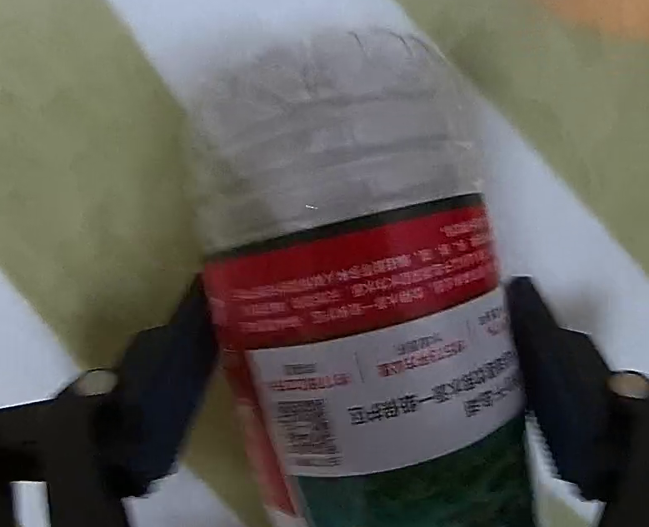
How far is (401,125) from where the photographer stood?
8.9 cm

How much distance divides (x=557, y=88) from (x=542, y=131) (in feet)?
0.048

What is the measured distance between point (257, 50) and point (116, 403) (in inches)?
3.69

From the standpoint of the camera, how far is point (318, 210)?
8.6cm

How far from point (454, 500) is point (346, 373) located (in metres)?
0.031

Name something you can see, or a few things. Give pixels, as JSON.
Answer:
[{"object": "clear plastic cup", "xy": [366, 311]}]

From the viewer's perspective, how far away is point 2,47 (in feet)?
0.395

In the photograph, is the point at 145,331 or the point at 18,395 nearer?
the point at 145,331

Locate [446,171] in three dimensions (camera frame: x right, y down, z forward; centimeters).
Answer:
(2.3, -1.7, 9.2)

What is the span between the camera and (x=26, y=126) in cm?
12.3

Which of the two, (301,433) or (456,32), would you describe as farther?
(456,32)

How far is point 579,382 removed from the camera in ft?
0.260

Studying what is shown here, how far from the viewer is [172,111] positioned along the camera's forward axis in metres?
0.125

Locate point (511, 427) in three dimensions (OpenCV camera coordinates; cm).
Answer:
(3.5, 3.3, 9.1)

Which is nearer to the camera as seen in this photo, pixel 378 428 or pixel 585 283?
pixel 378 428

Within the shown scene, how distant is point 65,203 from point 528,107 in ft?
0.431

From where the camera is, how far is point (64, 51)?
12.2 cm

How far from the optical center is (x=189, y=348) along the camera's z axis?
99 mm
